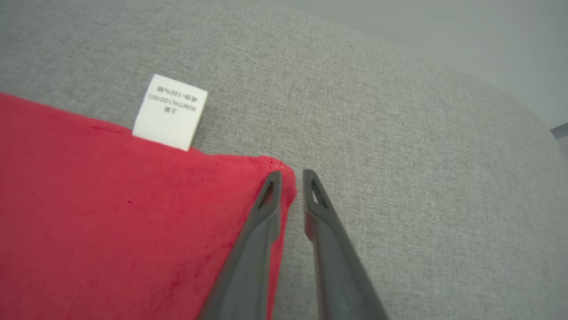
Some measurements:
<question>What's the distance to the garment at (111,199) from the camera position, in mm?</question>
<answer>92</answer>
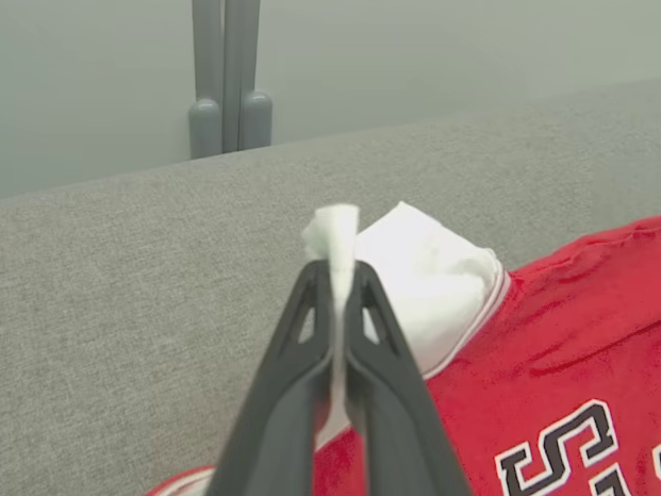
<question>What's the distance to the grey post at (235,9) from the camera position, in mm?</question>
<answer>566</answer>
